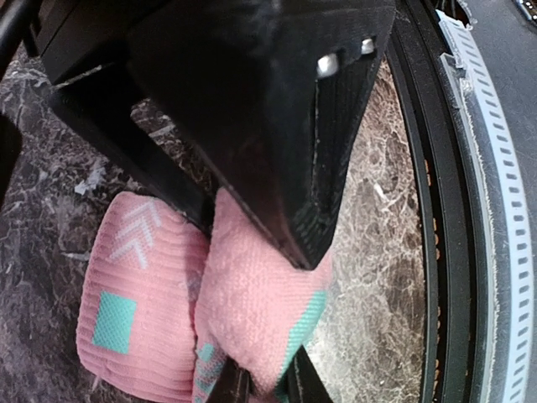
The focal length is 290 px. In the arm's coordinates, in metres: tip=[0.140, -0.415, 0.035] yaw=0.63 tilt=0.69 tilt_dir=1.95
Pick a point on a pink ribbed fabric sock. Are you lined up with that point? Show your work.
Pink ribbed fabric sock: at (260, 306)
Where the gripper would land, going straight down: (255, 337)
Gap right in the image ≈ -0.006 m
Gap up in the image ≈ 0.019 m
Image right, in the arm's axes = (cos(yaw), sin(yaw)) = (cos(0.63), sin(0.63)) = (0.808, 0.589)
Image up, in the arm's axes = (-sin(yaw), cos(yaw)) = (-0.589, 0.808)
Move = gap right × image right + gap up × image up = -0.006 × (0.808, 0.589) + 0.019 × (-0.589, 0.808) = (-0.016, 0.012) m
Target = tip + move = (0.140, -0.415) + (-0.016, 0.012) = (0.124, -0.403) m
Distance to move = √((-0.016)² + 0.012²) = 0.02000 m
Lined up (within 0.02 m)? 0.02000 ≥ 0.02, so no
